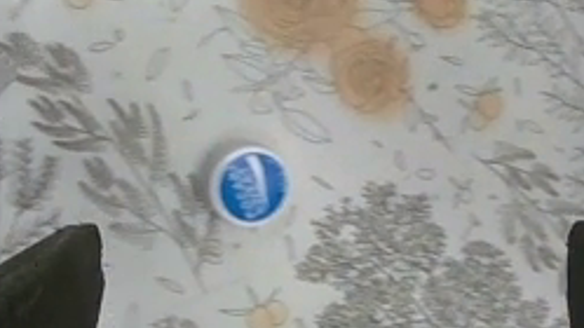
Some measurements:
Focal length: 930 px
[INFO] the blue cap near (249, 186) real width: 2.7 centimetres
